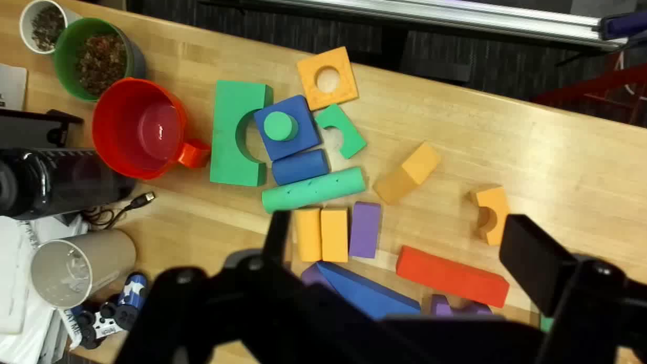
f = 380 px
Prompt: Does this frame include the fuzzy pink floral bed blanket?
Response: no

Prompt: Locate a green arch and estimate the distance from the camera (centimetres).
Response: column 235, row 131, 45.4 cm

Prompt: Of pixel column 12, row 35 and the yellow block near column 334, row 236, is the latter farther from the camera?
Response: no

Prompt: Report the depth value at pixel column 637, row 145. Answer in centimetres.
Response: 40.6 cm

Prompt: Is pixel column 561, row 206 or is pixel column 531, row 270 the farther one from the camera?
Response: pixel column 561, row 206

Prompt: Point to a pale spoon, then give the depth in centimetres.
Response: not in this picture

